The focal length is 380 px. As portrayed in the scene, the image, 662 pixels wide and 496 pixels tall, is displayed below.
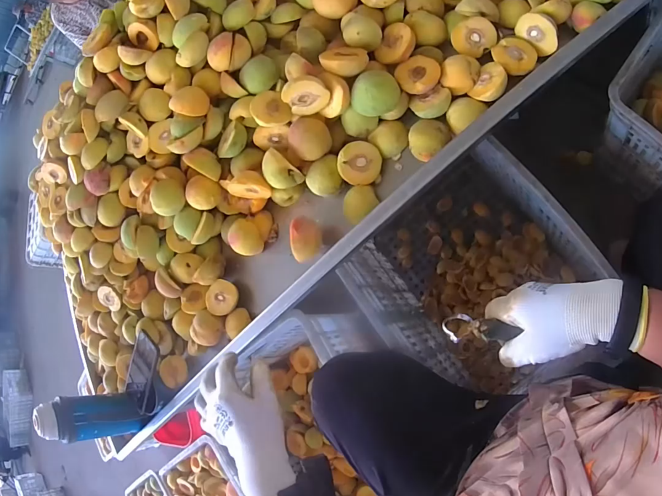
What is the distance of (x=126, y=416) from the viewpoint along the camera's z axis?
0.629 meters

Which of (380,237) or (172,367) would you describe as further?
(380,237)

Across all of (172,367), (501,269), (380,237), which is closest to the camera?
(172,367)

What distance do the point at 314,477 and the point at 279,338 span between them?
436 millimetres

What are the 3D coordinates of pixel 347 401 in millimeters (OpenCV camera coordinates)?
(20, 201, 471)

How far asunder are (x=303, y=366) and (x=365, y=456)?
0.445 m

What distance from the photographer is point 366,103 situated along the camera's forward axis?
0.467 metres

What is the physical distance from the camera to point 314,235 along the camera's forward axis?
0.508m

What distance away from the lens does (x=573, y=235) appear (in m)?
0.481

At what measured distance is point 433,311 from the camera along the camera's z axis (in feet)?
2.690

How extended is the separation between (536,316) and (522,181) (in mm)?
307

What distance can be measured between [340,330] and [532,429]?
0.566m

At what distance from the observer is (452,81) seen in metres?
0.445

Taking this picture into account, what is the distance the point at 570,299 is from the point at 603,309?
32 millimetres

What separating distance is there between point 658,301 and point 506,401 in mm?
272

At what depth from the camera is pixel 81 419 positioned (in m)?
0.570

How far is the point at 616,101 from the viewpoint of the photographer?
44.6cm

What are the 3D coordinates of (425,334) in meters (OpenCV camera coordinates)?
(0.191, 0.174, 0.736)

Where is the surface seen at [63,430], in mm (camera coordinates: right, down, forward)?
(-535, 341, 544)

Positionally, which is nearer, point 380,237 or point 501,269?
point 501,269

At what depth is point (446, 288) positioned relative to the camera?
2.678ft

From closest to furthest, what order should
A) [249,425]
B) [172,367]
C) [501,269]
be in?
[249,425], [172,367], [501,269]
